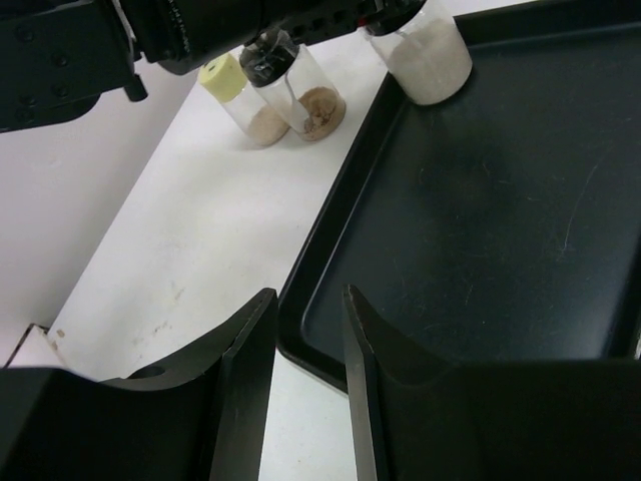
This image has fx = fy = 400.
In terms of distance to the camera, which is greater: pixel (61,54) or pixel (453,168)?
Answer:
Pixel (453,168) is deeper.
Estimate depth: pixel (152,299). Measure in mm. Roughly is fine.
Answer:
Close to 496mm.
Depth reading at pixel (422,172), in mm? Roughly is fine.
Answer:
The camera is 339mm from pixel (422,172).
What's nearer the camera in this picture, pixel (279,294) or pixel (373,67)?
Answer:
Pixel (279,294) is nearer.
What distance separates pixel (96,150) from the camera, in mm? Roughly is fine.
Answer:
688mm, roughly.
Estimate, in the real 3D scene, the distance from pixel (279,294) to pixel (373,67). Measure in mm. Roughly is fine.
Answer:
That's roughly 277mm.
